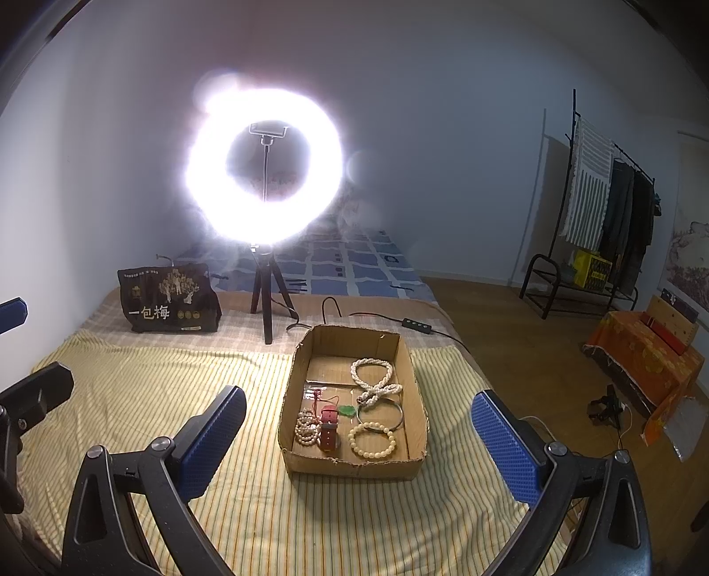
(1) How much farther into the scene does the black snack bag near x=171, y=299 lie than the green pendant near x=348, y=411 in cm? Tell me briefly.
Solution: Around 9.2 centimetres deeper.
(2) From where this photo was taken, how far away is pixel x=373, y=214 in cm? Tell me briefly.
Solution: 170.4 centimetres or so.
(3) Calculate the distance from the wooden floor near x=532, y=350 to the shallow cardboard box near x=295, y=386. Give it in cm. Tell me briefly.
Solution: Roughly 133.3 centimetres in a straight line.
(4) If I'm looking through this camera, how far away is the shallow cardboard box near x=295, y=386 in cm? Answer in a sentence.
Solution: The shallow cardboard box near x=295, y=386 sits about 37.1 centimetres away.
(5) Not the pixel distance, the real one: how far is pixel x=313, y=427 from pixel x=426, y=260 in cm? Answer in a sentence.
Solution: It comes to 172.1 centimetres.
(6) Which of these two is further from the camera: pixel x=426, y=260, the red watch near x=329, y=428? Answer in a sentence.
Solution: The more distant is pixel x=426, y=260.
(7) I want to know how far the black tripod near x=266, y=284 is from the camera. Give it in cm. Answer in a sentence.
Solution: The depth is 51.9 centimetres.
